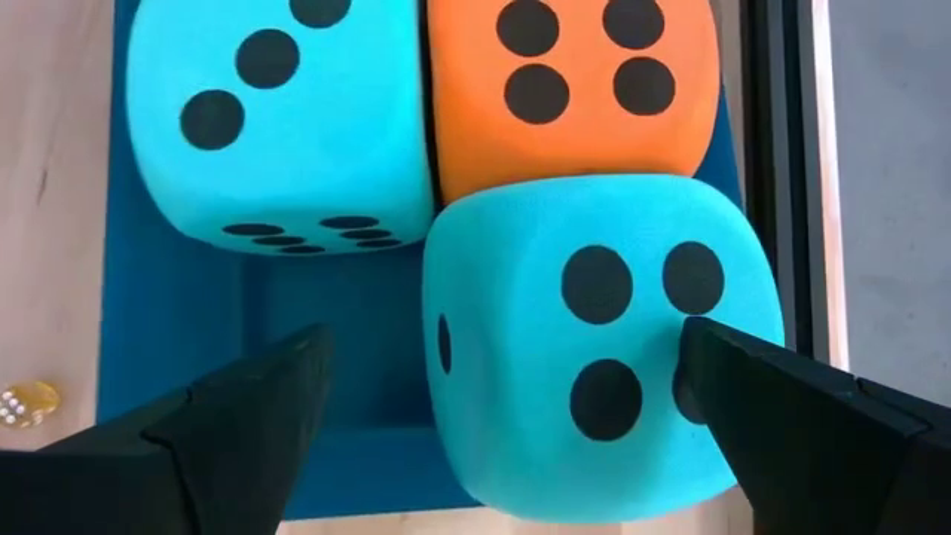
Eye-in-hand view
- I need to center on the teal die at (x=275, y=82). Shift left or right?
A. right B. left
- B
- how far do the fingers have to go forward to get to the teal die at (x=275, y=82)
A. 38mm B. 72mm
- A
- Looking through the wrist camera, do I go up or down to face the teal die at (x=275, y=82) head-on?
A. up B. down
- A
